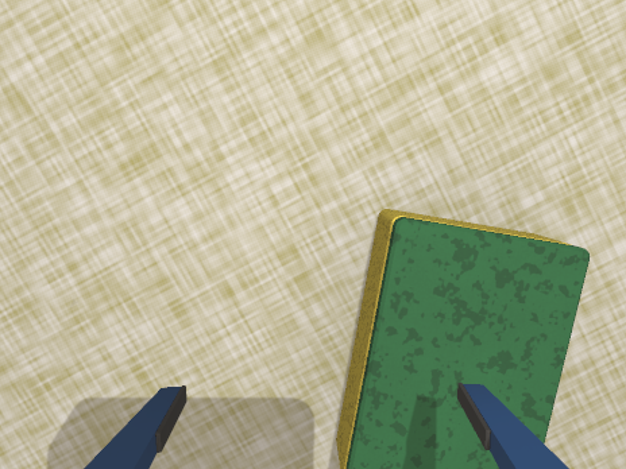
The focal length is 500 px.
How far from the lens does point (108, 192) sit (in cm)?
17.8

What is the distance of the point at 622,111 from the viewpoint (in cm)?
18.0

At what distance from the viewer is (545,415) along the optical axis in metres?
0.16

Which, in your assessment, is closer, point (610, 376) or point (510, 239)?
point (510, 239)

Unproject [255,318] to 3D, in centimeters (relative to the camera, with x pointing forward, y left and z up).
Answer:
(18.6, 2.1, -3.1)

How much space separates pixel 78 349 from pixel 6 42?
0.11 meters

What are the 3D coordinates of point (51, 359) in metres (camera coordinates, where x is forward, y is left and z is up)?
(0.186, 0.096, -0.046)

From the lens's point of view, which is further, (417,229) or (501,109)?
(501,109)

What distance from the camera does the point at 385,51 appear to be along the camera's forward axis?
6.86 inches

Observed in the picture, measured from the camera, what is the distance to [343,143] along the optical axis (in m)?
0.18

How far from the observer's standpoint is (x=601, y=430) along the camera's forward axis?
0.647 feet

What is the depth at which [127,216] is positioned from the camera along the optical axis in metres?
0.18

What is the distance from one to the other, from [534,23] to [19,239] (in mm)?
197

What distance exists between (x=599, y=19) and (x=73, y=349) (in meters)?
0.22

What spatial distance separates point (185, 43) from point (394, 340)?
0.12 meters

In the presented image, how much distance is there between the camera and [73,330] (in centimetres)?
18.5

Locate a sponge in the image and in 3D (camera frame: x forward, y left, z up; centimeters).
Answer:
[448,336], at (15.4, -4.1, -3.1)

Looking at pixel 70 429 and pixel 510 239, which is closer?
pixel 510 239
